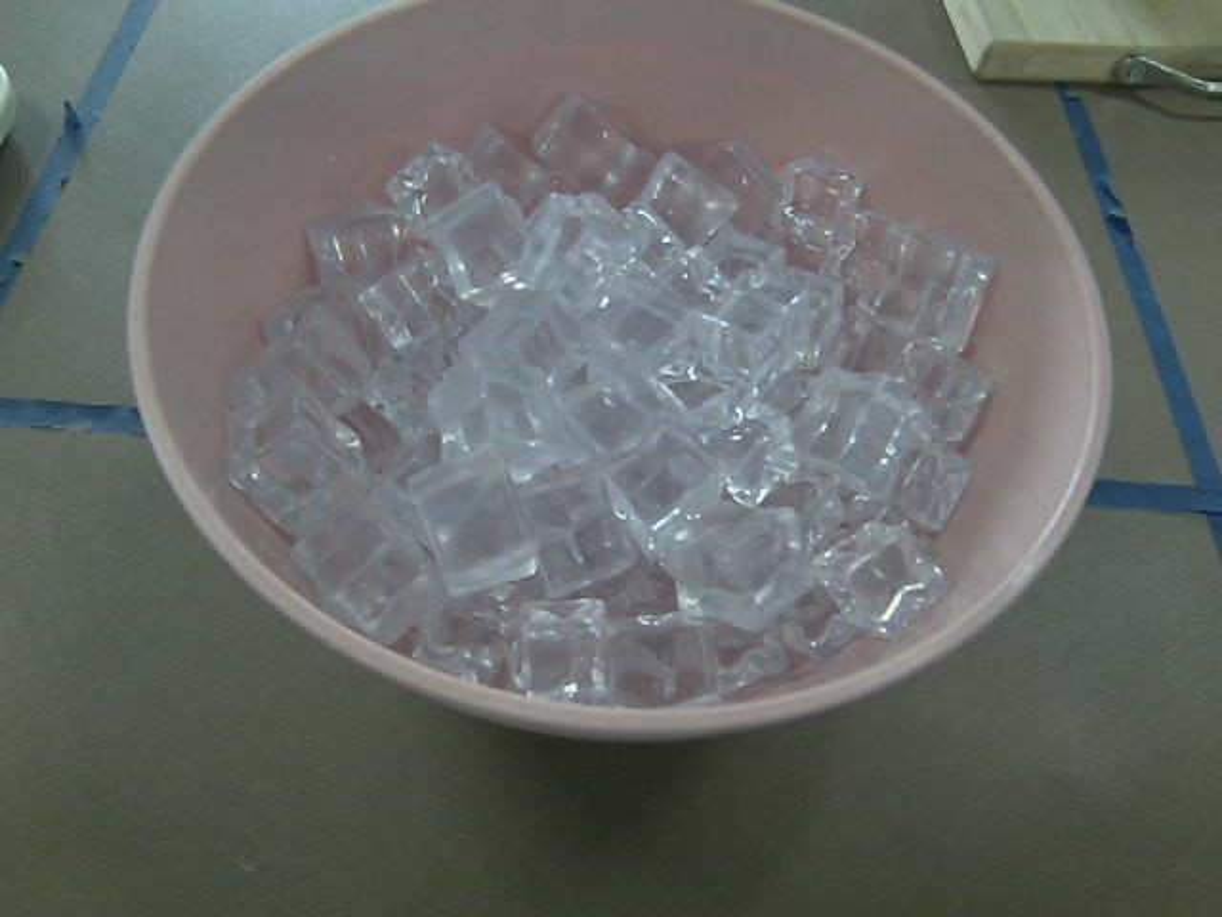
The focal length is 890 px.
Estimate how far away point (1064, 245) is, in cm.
20.3
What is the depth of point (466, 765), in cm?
22.7
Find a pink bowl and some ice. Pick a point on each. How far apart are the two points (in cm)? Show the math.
Pink bowl: pixel (690, 71), depth ≈ 25.1 cm
Ice: pixel (440, 176), depth ≈ 24.1 cm
Difference across the image ≈ 7.6 cm
Depth difference = 25.1 − 24.1 = 1.0 cm
Total distance = √(difference across the image² + depth difference²) = √(7.6² + 1.0²) = 7.7 cm
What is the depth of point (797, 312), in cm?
23.1
